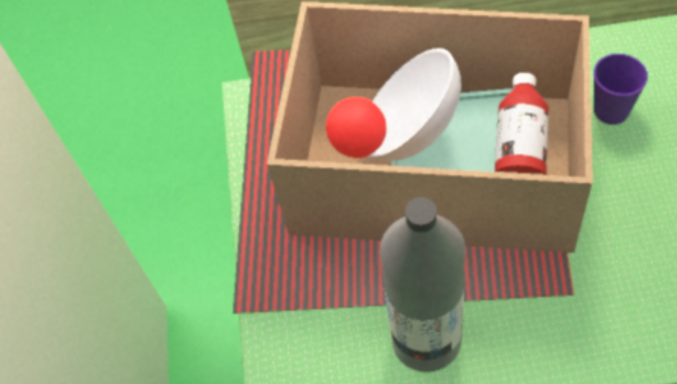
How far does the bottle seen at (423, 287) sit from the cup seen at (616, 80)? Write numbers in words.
fifty-four centimetres
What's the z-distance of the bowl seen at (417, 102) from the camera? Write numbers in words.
one hundred twenty-one centimetres
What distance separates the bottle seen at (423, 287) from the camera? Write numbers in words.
eighty-eight centimetres
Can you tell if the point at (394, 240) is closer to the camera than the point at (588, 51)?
yes
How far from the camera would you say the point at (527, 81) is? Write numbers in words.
one hundred fifteen centimetres
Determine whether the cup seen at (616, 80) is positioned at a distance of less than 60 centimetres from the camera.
no
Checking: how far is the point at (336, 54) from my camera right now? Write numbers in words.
one hundred twenty-five centimetres
